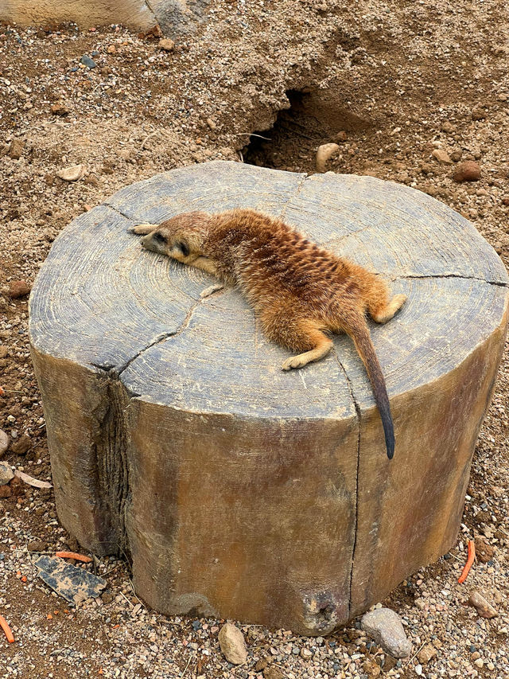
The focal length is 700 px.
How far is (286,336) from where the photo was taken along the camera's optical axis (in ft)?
7.36

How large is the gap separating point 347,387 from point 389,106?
3.59 m

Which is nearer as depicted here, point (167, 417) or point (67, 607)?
point (167, 417)

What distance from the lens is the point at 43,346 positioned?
90.4 inches

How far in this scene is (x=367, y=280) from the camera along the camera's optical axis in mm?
2404

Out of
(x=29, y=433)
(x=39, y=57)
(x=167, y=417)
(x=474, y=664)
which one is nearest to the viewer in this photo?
(x=167, y=417)

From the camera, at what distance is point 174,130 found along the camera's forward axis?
4.71m

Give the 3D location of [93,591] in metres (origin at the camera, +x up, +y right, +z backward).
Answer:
(-0.95, -0.61, -2.63)

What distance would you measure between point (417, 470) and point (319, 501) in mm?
379

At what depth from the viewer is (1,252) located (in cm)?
403

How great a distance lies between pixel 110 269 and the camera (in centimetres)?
261

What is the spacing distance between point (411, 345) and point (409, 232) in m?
0.71

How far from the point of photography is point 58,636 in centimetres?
251

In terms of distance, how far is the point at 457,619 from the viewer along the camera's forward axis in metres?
2.64

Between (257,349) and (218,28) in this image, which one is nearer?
(257,349)

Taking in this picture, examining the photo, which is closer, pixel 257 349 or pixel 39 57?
pixel 257 349

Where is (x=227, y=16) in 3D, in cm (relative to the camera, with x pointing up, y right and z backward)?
(240, -20, -520)

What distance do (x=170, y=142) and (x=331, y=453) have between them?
3.11m

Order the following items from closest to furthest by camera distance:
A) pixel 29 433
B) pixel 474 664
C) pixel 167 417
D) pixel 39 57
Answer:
1. pixel 167 417
2. pixel 474 664
3. pixel 29 433
4. pixel 39 57

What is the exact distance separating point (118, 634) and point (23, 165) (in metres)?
3.01

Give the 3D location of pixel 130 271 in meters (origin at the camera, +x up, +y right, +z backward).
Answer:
(0.25, -0.46, -2.60)

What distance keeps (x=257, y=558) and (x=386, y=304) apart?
3.13 feet

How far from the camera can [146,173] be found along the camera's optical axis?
4441 millimetres
